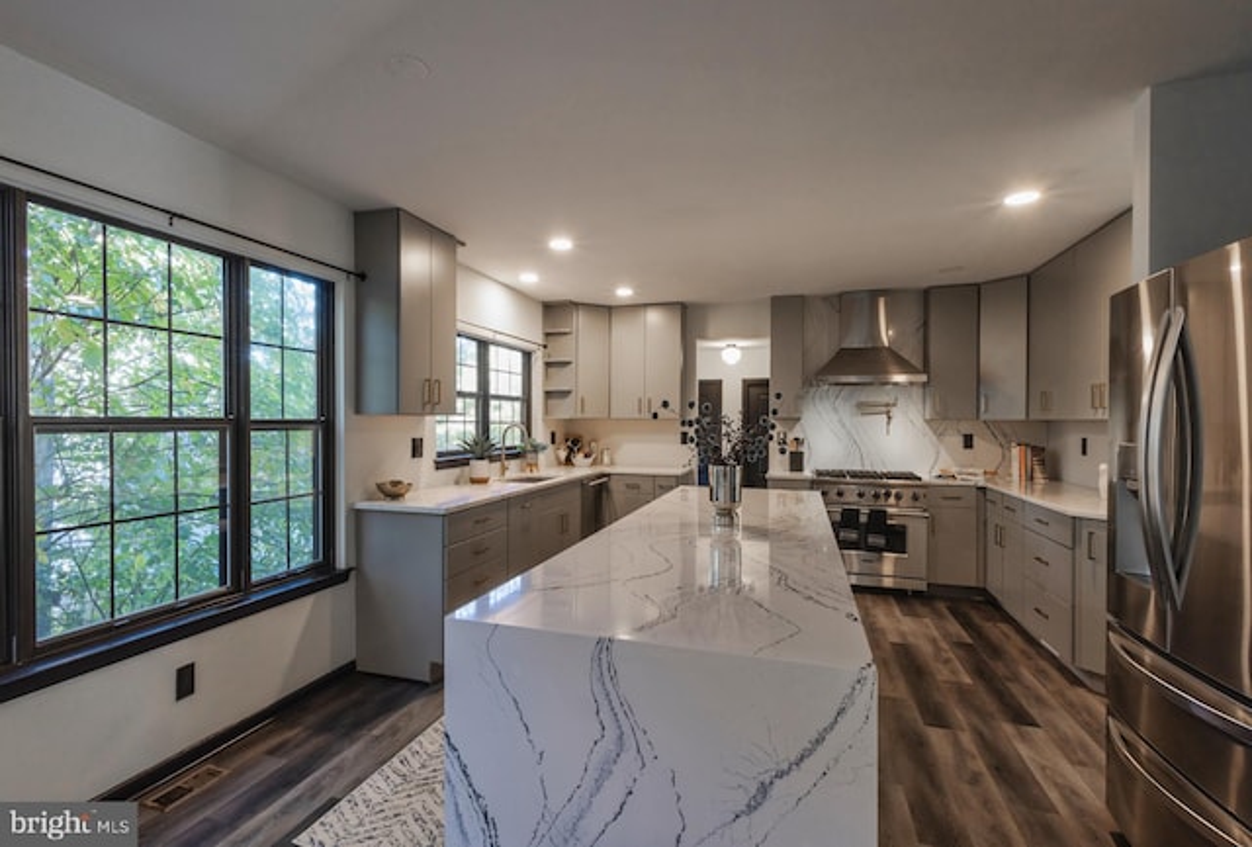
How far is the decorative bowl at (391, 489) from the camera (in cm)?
319.5
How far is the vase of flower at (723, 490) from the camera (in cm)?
224.0
